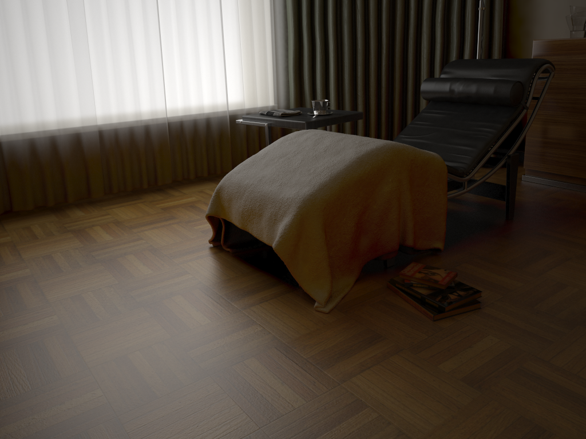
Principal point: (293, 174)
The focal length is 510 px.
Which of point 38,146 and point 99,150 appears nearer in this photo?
point 38,146

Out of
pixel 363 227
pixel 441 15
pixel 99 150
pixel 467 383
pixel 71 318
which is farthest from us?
pixel 441 15

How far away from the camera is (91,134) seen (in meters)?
3.05

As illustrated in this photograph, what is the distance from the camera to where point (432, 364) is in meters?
1.44

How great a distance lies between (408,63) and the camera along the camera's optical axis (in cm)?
371

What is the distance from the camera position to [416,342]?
1548mm

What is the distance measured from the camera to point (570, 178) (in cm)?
309

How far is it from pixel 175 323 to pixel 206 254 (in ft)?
1.96

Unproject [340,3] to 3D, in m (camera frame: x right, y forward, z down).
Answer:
(0.34, 3.64, -1.23)

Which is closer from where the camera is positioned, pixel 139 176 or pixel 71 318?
pixel 71 318

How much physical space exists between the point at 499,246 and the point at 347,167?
0.88 metres

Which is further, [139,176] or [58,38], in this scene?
[139,176]

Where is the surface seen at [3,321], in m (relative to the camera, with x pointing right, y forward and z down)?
(-1.01, 1.76, 0.51)

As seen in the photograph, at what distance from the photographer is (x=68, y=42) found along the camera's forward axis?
2936 millimetres

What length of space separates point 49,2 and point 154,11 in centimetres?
60

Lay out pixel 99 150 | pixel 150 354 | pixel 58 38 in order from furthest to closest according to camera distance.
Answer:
1. pixel 99 150
2. pixel 58 38
3. pixel 150 354

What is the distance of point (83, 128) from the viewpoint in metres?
3.03

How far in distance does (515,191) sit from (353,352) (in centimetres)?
150

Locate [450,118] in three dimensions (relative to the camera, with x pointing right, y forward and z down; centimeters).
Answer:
(86, 274, -30)

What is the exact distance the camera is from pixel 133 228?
105 inches

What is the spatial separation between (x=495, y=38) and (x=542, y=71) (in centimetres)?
87

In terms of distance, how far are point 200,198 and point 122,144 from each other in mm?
599

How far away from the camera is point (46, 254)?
2.35 m
